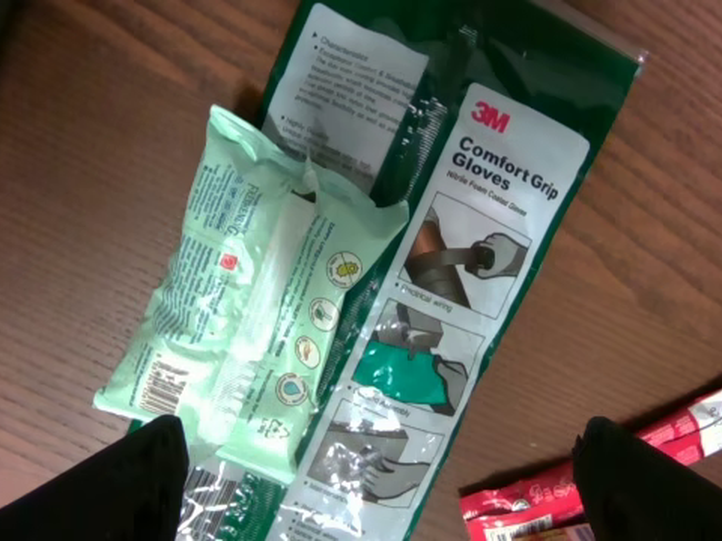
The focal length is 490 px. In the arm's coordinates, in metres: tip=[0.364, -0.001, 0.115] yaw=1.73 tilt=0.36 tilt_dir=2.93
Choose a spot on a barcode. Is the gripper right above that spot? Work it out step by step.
Barcode: pixel (166, 385)
Spot straight below the gripper: (340, 321)
Offset right in the picture ≈ -0.066 m
Offset up in the picture ≈ -0.021 m
Picture right, in the arm's axes = (cos(yaw), sin(yaw)) = (cos(1.73), sin(1.73)) = (-0.159, 0.987)
Picture up, in the arm's axes = (-sin(yaw), cos(yaw)) = (-0.987, -0.159)
Move = offset right × picture right + offset up × picture up = -0.066 × (-0.159, 0.987) + (-0.021) × (-0.987, -0.159) = (0.031, -0.062) m
New position = tip + move = (0.364, -0.001) + (0.031, -0.062) = (0.395, -0.063) m
Distance to move = √(0.031² + (-0.062)²) = 0.069 m
Lined up (within 0.02 m)? 0.069 ≥ 0.02, so no
